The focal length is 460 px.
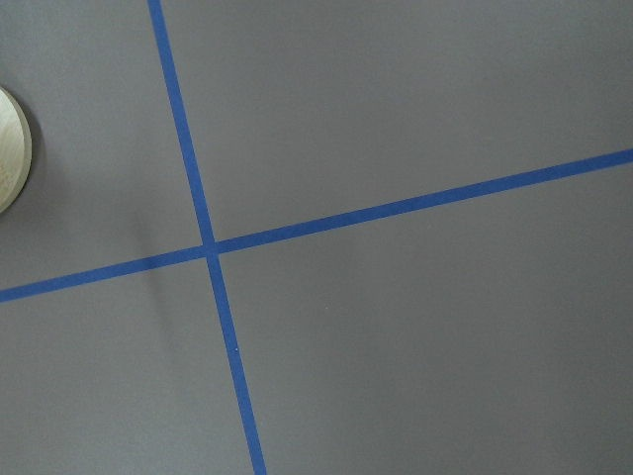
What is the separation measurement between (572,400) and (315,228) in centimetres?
23.7

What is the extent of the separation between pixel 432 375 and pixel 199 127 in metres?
0.267

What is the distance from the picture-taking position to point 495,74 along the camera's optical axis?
0.348 m

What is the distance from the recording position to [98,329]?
0.374 meters

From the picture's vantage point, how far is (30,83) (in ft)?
1.219

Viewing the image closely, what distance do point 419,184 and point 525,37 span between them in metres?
0.135

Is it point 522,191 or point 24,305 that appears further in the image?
point 24,305

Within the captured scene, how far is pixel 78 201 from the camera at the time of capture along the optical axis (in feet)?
1.220

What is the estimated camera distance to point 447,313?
1.166 feet

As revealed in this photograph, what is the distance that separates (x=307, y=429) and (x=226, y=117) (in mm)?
255

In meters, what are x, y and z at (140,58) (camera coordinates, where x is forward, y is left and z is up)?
(0.365, 0.140, 0.144)

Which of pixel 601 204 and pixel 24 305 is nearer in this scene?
pixel 601 204

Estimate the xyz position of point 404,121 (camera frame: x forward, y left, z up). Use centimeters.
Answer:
(35.3, -6.7, 9.1)

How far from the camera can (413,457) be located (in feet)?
1.185

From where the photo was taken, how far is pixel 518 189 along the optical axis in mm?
349

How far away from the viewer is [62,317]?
1.232ft

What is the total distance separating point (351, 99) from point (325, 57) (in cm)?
3.8

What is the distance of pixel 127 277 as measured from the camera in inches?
14.61

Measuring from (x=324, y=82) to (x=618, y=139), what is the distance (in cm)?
22.5

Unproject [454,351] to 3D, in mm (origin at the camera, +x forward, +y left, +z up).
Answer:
(356, -106, -86)
